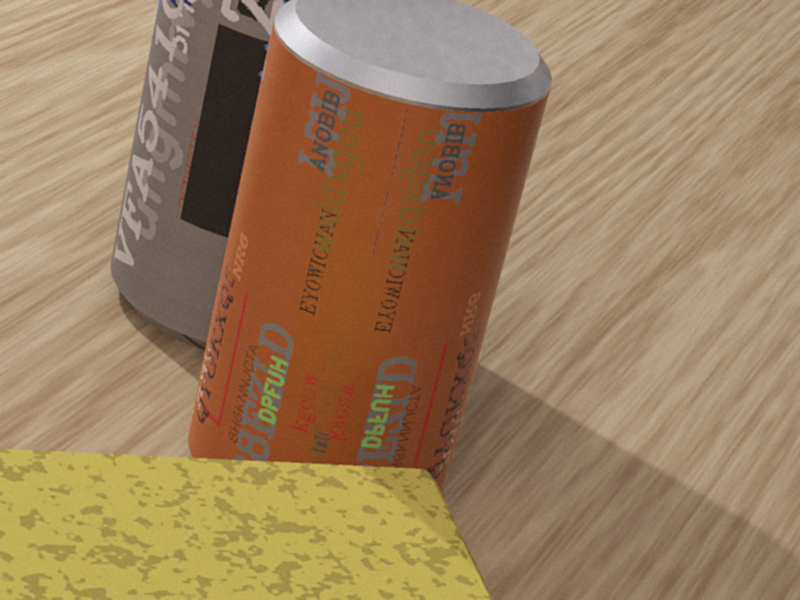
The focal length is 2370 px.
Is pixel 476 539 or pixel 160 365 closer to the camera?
pixel 476 539

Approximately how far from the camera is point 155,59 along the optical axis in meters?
0.630

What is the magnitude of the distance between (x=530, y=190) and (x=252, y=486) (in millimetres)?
302

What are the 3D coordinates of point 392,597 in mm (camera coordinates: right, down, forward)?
(-2, 61, 488)

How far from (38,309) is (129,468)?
0.486 feet

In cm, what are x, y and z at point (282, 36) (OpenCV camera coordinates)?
(-2.7, -6.0, 53.8)

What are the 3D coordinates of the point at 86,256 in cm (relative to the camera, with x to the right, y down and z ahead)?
(-9.0, -1.3, 68.3)

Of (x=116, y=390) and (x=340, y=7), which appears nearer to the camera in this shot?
(x=340, y=7)

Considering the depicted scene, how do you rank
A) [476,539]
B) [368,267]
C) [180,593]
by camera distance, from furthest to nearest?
[476,539] → [368,267] → [180,593]

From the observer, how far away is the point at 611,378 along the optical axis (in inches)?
27.04

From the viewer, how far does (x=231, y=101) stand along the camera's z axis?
61.1 cm

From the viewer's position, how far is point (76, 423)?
0.600 m

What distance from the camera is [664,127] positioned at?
0.876m

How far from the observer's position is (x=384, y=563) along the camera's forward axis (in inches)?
19.64

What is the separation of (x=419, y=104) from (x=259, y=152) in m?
0.047

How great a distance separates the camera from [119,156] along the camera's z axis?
748 millimetres

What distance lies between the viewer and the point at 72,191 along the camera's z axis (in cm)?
71.8

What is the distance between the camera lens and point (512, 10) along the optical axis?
0.955 metres

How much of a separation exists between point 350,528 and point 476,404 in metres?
0.152

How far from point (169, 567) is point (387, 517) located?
57 mm

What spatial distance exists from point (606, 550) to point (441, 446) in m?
0.056

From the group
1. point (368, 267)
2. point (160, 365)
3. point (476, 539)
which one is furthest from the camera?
point (160, 365)

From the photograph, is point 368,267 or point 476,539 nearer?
point 368,267
